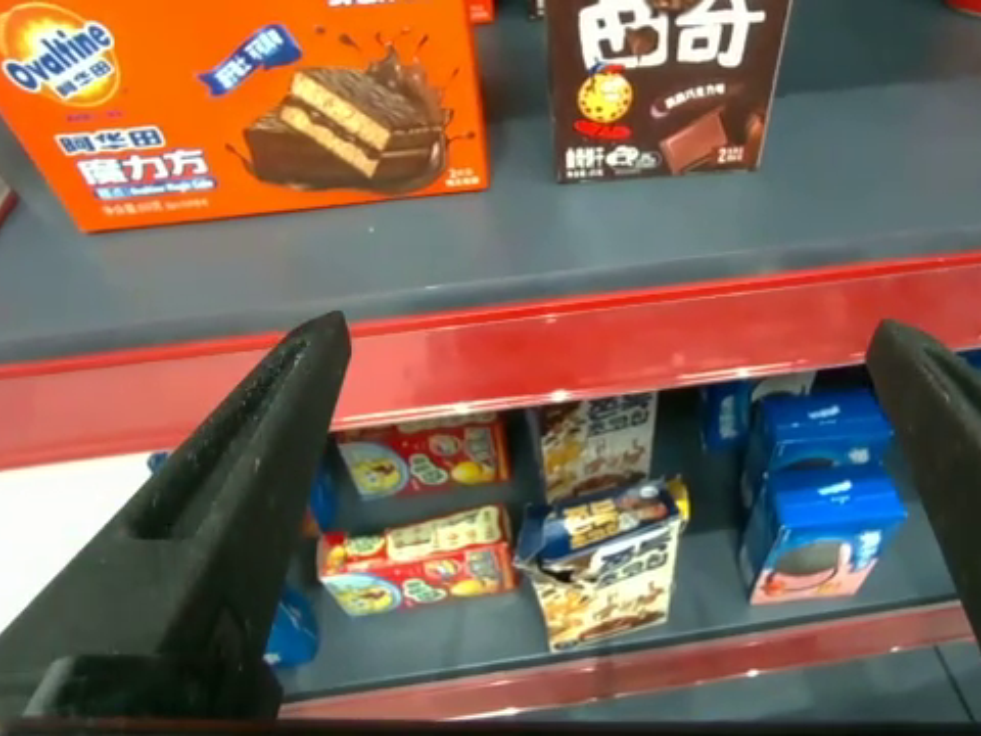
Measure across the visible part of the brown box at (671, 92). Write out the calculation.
Real size ~ 8.9 cm
Opposite edges: (550, 92), (773, 92)
Apparent size = 773 - 550 = 223 px
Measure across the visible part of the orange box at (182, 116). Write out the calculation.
Real size ~ 17.2 cm
Opposite edges: (1, 116), (483, 116)
Apparent size = 483 - 1 = 482 px
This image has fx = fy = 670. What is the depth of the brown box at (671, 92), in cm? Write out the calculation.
Depth = focal length * real size / apparent size = 670 * 8.9 / 223 = 26.7 cm
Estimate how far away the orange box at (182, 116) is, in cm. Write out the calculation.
Depth = focal length * real size / apparent size = 670 * 17.2 / 482 = 23.9 cm
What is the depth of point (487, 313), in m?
0.237
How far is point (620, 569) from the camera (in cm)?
48.7
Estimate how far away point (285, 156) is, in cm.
26.1
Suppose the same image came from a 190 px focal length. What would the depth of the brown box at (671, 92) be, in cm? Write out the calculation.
Depth = focal length * real size / apparent size = 190 * 8.9 / 223 = 7.6 cm
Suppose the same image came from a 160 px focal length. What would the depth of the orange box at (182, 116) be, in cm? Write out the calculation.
Depth = focal length * real size / apparent size = 160 * 17.2 / 482 = 5.7 cm
